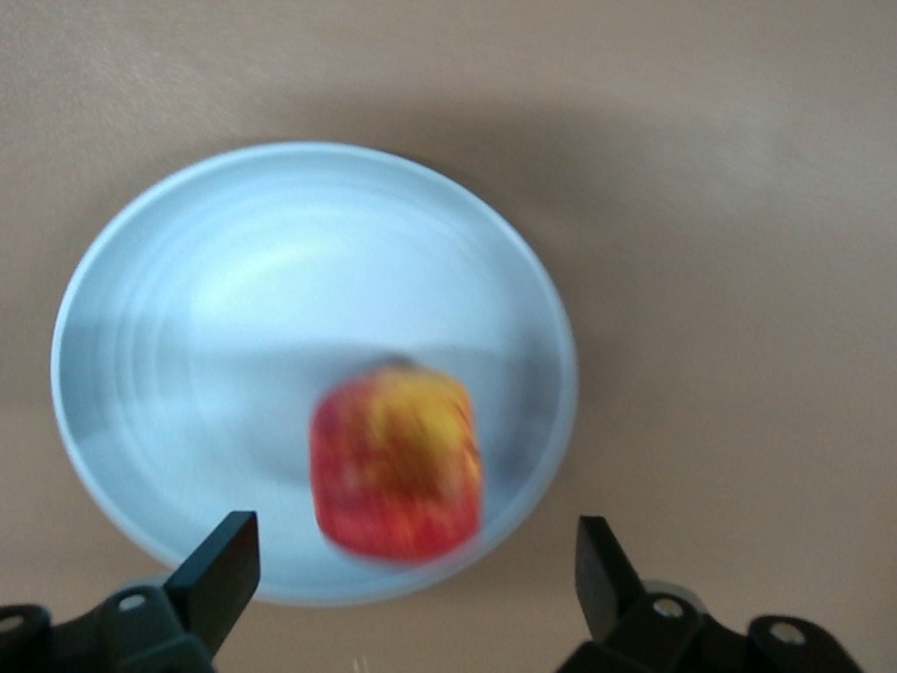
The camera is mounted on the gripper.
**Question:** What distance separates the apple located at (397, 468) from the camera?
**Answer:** Maybe 22.1 cm.

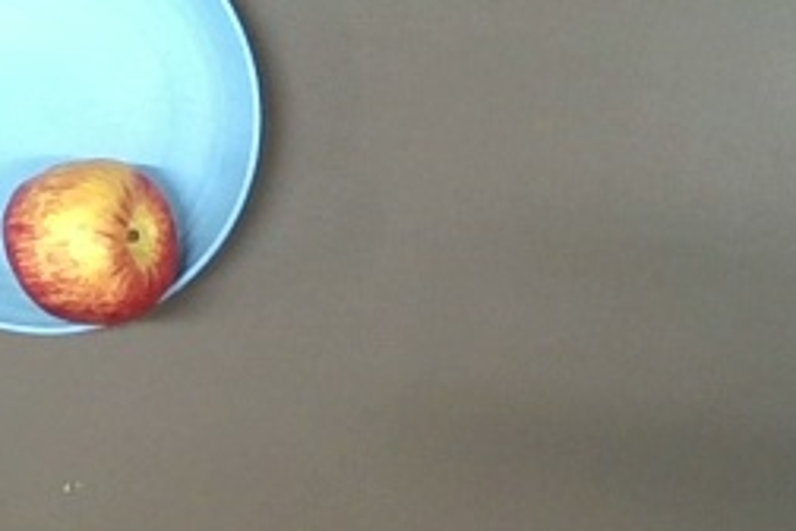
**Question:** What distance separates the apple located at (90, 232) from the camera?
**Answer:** Maybe 52.4 cm.

